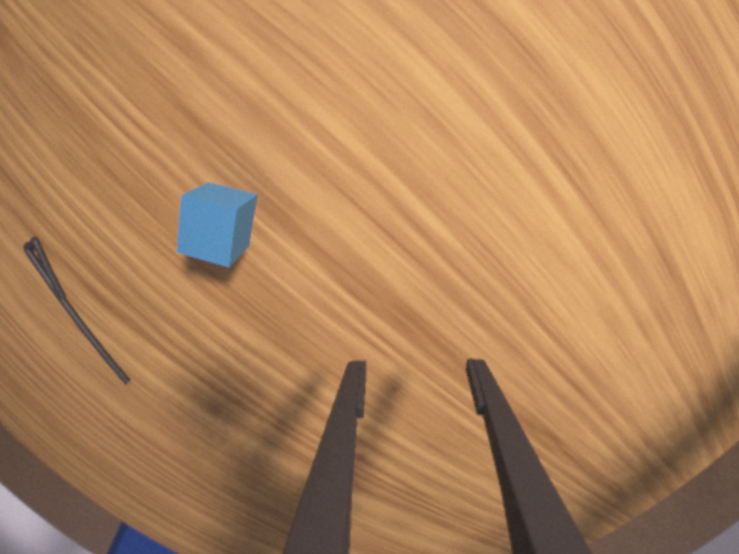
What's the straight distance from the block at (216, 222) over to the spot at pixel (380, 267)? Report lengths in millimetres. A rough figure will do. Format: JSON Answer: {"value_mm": 86}
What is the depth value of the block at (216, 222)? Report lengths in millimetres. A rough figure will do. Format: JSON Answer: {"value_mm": 168}
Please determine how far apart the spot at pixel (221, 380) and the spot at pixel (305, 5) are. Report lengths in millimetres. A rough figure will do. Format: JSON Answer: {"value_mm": 227}
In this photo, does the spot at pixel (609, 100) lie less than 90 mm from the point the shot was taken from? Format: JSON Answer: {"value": false}
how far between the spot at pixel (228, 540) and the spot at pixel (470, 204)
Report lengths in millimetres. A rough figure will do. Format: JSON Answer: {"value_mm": 430}
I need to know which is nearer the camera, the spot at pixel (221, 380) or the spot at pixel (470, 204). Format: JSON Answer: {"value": "spot at pixel (470, 204)"}
